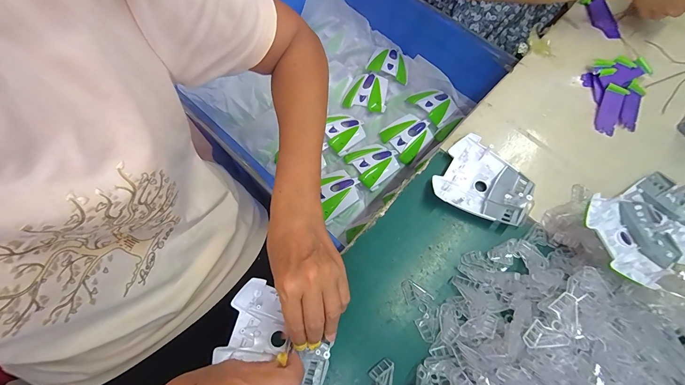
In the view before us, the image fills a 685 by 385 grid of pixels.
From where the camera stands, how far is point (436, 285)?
34.8 centimetres

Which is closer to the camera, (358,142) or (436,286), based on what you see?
(436,286)

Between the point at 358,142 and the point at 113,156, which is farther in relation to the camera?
the point at 358,142

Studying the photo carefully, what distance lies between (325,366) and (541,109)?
0.45m

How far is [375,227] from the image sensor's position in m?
0.37

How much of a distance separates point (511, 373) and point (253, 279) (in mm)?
264

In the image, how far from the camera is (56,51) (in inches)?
7.21

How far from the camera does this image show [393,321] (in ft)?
1.09

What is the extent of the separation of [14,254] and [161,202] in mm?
100

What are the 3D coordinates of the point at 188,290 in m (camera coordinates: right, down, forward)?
(-0.201, 0.128, 0.393)

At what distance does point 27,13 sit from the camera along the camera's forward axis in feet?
0.55

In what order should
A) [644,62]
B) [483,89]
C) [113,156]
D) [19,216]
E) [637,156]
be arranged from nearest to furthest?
[19,216], [113,156], [637,156], [644,62], [483,89]

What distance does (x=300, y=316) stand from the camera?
273 mm

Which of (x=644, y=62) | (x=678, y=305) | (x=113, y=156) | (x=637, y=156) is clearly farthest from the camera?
(x=644, y=62)

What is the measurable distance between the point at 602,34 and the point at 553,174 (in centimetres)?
29.3

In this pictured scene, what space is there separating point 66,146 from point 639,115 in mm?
663

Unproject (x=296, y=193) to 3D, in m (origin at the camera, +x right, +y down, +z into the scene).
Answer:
(-0.047, 0.001, 0.306)

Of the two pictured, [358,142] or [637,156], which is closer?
[637,156]

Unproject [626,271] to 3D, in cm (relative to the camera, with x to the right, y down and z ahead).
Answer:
(29.6, 8.2, 31.3)

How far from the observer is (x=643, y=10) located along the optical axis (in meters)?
0.45

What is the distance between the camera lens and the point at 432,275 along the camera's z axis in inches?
13.83

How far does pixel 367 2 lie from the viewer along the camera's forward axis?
27.02 inches

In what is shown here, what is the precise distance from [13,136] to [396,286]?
33.7 cm
